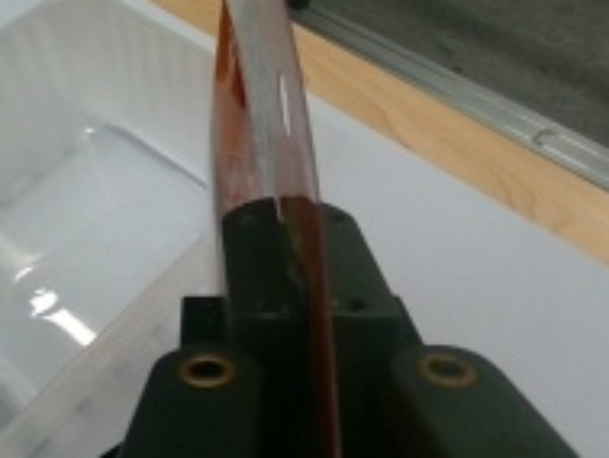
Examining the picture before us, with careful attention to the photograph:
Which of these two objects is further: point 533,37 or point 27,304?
point 533,37

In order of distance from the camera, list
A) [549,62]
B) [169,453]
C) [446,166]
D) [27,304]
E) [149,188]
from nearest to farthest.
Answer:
1. [169,453]
2. [27,304]
3. [149,188]
4. [446,166]
5. [549,62]

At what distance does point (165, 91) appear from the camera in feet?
1.25

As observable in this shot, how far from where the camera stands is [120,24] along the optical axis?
358mm

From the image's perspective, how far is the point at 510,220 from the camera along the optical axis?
387 millimetres

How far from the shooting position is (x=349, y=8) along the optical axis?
1.49m

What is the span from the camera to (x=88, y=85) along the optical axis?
0.39 meters

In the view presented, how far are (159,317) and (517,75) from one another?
3.942 feet

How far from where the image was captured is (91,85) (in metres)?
0.39

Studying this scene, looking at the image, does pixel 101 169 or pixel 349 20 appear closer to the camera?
pixel 101 169

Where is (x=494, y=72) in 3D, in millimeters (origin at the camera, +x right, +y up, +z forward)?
(359, 300, 1387)

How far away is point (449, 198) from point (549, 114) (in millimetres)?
1021

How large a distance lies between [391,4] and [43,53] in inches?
48.62

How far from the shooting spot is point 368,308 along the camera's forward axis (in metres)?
0.08

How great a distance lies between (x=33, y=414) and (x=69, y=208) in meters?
0.14

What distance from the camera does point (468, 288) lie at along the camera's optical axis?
364 millimetres

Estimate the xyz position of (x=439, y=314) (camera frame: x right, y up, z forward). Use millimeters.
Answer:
(65, -42, 354)

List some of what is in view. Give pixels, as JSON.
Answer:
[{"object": "pouch", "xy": [259, 72]}]
